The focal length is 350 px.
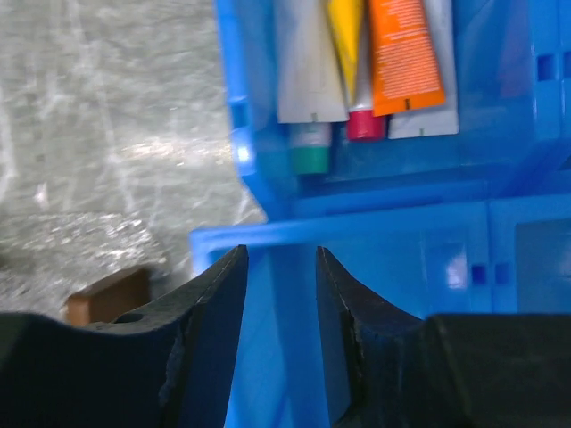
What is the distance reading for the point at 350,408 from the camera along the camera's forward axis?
2.73 inches

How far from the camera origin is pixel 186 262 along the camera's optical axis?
31.8 cm

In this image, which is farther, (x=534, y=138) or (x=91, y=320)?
(x=91, y=320)

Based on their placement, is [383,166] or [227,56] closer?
[227,56]

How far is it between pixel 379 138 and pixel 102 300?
0.237 m

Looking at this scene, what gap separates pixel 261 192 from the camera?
200 mm

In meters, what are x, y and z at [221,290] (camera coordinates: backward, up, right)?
(-0.100, -0.022, -0.020)

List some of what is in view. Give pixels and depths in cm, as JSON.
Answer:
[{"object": "orange tube", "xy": [406, 53], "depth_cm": 22.3}, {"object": "yellow tube", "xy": [343, 31], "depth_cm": 22.0}, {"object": "green cap", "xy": [310, 160], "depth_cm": 25.4}, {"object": "blue bin", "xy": [357, 223], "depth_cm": 17.8}]

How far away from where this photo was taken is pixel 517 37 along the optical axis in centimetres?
16.5

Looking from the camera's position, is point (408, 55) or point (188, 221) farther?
point (188, 221)

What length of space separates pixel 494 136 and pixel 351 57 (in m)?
0.099

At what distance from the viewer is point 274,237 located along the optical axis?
0.607ft

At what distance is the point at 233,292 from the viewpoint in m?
0.117

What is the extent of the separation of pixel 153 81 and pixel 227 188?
11.1 centimetres

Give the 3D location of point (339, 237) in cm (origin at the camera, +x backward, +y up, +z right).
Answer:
(-18.1, -1.3, 2.4)

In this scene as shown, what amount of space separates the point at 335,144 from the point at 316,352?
18.1 centimetres

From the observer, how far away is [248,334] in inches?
9.28

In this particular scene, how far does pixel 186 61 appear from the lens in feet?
0.954
